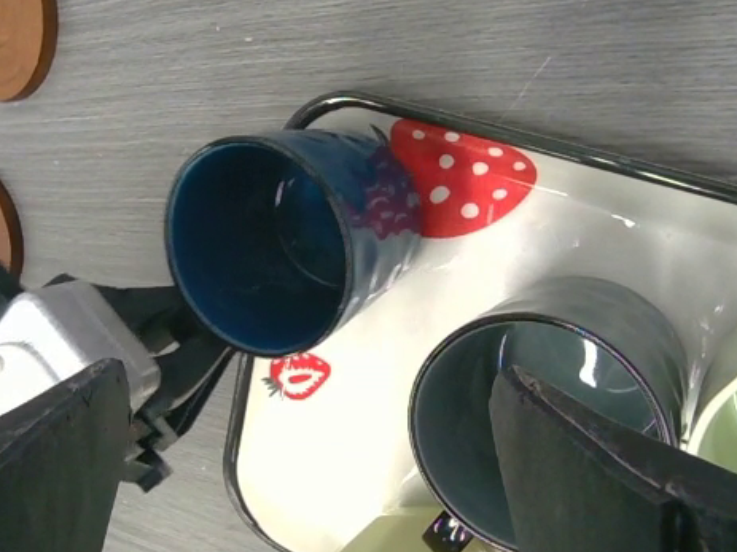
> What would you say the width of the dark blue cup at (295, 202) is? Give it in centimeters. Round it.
Close to 11 centimeters.
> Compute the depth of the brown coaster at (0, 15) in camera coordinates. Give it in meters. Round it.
Maybe 0.45 meters.
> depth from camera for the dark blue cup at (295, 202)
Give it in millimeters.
The camera is 341 millimeters from the dark blue cup at (295, 202).
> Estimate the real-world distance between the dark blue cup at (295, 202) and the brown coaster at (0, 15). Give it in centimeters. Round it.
Close to 27 centimeters.
